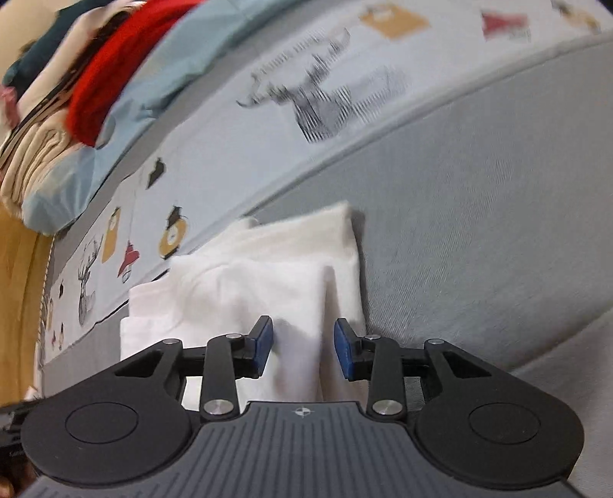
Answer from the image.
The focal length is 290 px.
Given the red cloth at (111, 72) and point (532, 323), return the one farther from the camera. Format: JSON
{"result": "red cloth at (111, 72)"}
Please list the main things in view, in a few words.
Black gripper, white cloth, patterned strip, grey surface, pile of coloured cloths
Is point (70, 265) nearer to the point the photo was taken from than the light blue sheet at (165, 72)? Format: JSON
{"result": false}
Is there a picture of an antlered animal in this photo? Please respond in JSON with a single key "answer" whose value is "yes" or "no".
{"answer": "yes"}
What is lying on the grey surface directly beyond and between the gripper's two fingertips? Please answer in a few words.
A crumpled white cloth
